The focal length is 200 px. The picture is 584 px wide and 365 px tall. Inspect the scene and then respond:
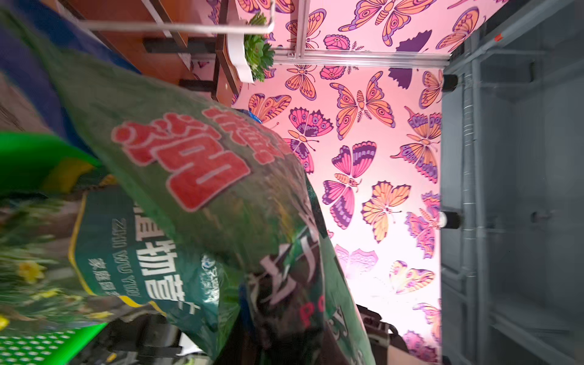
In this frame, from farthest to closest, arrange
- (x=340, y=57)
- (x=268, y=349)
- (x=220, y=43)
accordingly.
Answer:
(x=340, y=57) → (x=220, y=43) → (x=268, y=349)

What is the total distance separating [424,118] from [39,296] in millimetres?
1004

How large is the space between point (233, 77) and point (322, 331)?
48.1 cm

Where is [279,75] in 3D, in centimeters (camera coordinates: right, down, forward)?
(-1.3, -36.1, 75.9)

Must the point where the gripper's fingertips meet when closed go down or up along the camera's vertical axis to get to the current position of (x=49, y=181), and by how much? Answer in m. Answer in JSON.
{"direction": "up", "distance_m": 0.048}

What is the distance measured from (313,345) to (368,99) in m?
0.836

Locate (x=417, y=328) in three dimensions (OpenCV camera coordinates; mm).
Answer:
(493, 510, 745)

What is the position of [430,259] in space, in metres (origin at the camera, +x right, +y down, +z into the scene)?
(0.544, 0.276, 0.753)

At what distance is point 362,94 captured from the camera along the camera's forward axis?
76.5 cm

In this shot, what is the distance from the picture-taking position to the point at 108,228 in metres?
0.179

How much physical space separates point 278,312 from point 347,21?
0.762 m

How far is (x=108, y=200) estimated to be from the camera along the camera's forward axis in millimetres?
181

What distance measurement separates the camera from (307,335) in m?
0.064

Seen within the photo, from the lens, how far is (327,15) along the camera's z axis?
1.969ft

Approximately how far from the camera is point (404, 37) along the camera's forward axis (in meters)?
0.675

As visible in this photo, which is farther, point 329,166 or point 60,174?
point 329,166

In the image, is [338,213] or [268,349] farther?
[338,213]

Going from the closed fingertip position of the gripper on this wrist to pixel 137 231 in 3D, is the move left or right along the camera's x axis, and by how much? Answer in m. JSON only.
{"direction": "left", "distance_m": 0.129}

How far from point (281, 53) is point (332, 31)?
0.185 meters

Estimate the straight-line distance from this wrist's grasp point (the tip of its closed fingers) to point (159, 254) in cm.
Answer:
14.5

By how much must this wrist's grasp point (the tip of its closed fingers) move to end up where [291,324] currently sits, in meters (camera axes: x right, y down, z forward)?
(0.003, -0.008, -0.032)

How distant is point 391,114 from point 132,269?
85.1 centimetres

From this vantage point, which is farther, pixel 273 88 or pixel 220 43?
pixel 273 88

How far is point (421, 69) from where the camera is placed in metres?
0.770

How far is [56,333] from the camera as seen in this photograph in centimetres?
26.1

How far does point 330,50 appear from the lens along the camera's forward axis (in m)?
0.735

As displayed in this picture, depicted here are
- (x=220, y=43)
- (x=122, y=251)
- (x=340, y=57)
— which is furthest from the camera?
(x=340, y=57)
